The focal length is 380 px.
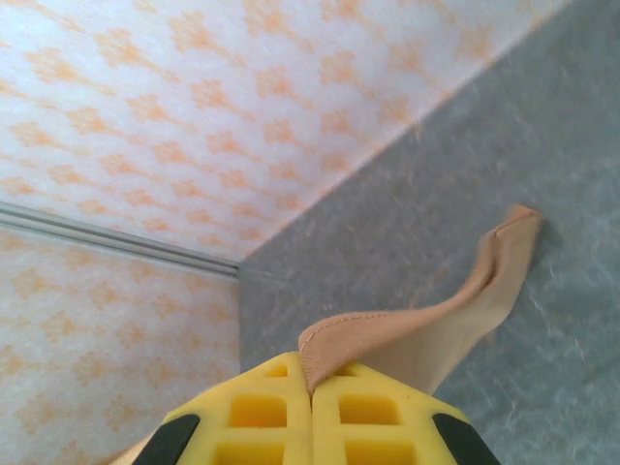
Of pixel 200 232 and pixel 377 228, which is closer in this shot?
pixel 377 228

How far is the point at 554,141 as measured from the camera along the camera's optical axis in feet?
1.414

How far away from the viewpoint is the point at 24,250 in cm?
69.8

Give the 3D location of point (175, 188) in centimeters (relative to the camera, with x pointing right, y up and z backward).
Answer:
(-25.9, 7.7, -70.9)

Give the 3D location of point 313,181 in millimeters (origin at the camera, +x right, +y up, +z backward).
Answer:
(-1, 91, -727)

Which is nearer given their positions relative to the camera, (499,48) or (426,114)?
(499,48)

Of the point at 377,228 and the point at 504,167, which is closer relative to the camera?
the point at 504,167

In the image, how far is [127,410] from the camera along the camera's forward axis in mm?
682

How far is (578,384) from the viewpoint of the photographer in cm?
35.2

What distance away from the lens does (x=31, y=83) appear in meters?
0.502

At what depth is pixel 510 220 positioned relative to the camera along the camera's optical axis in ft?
1.449

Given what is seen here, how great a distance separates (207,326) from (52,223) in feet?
1.246

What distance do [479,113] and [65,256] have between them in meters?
0.781

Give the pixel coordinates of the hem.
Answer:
[387,334]

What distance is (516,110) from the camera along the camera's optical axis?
47.8cm

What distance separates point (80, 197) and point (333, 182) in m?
0.474

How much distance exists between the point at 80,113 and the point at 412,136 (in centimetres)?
50.2

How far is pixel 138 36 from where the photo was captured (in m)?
0.464
